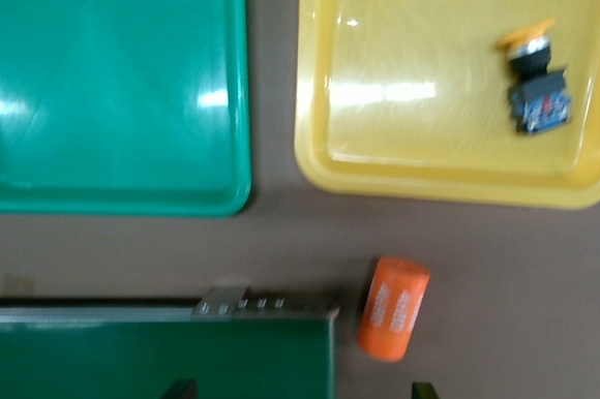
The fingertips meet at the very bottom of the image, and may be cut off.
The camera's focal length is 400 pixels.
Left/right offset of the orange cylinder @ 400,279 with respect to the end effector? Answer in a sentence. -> The TCP must translate sideways to align with the orange cylinder @ 400,279, by 0.068 m right.
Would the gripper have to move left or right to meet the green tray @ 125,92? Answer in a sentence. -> Measured against the claw, the green tray @ 125,92 lies left.
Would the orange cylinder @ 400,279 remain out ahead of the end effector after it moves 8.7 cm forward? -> Yes
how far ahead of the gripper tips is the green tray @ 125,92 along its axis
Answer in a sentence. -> Along the gripper's pointing direction, the green tray @ 125,92 lies ahead of the fingertips by 0.189 m.
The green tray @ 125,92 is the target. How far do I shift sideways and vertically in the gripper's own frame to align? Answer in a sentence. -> Aligning the claw with the green tray @ 125,92 in gripper coordinates takes 0.161 m left and 0.171 m up.
